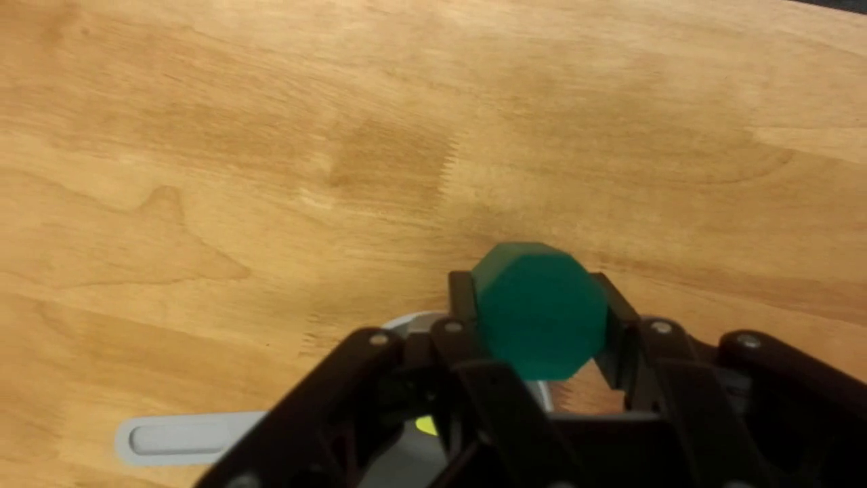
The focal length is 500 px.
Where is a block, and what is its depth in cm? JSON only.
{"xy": [542, 318], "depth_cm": 14.0}
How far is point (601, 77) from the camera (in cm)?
24.4
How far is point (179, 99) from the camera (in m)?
0.253
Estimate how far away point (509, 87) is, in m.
0.246
